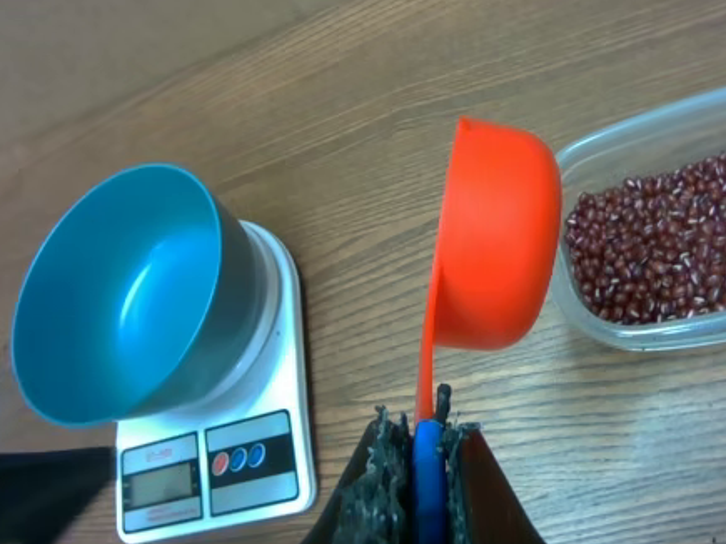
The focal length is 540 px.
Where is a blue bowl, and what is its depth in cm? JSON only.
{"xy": [139, 296], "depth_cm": 40.5}
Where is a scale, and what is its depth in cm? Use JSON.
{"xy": [214, 456], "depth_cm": 35.8}
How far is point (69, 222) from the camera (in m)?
0.371
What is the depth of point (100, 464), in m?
0.259
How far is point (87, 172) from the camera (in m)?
0.554
